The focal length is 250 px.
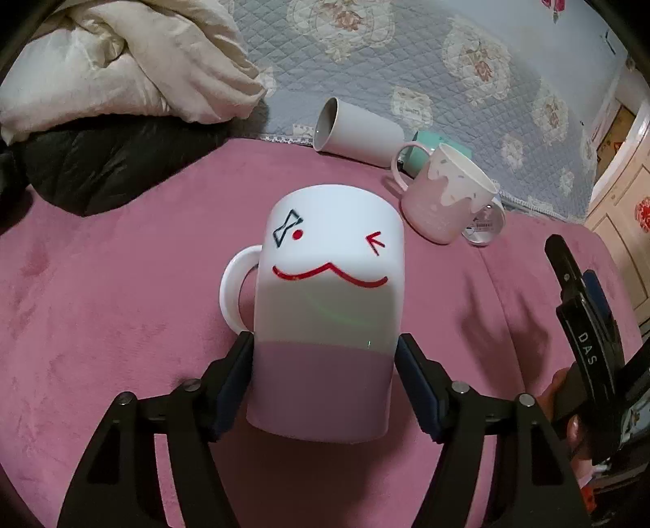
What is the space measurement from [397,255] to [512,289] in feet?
1.003

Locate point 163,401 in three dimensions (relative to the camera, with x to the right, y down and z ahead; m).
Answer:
(-0.055, 0.045, 0.065)

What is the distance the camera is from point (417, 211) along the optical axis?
9.77 inches

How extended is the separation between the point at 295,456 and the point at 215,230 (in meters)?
0.168

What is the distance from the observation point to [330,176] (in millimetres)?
276

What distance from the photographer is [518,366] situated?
0.212m

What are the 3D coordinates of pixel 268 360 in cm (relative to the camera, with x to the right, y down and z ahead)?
(-2.1, 3.4, 8.9)

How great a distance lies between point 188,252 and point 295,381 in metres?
0.131

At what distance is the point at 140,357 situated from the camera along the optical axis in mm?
111

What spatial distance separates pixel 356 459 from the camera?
0.385ft

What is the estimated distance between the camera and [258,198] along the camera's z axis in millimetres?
220

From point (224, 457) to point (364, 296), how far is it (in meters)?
0.117

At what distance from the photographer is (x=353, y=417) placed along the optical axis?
8.1 centimetres

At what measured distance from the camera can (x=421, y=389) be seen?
3.03 inches

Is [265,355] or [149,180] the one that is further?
[149,180]

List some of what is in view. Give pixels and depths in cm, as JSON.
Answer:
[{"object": "winking-face mug", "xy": [329, 308], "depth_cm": 9.0}, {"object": "plain white cup", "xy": [358, 132], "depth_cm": 27.8}]

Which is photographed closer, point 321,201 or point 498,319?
point 321,201

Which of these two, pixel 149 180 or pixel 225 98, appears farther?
pixel 225 98
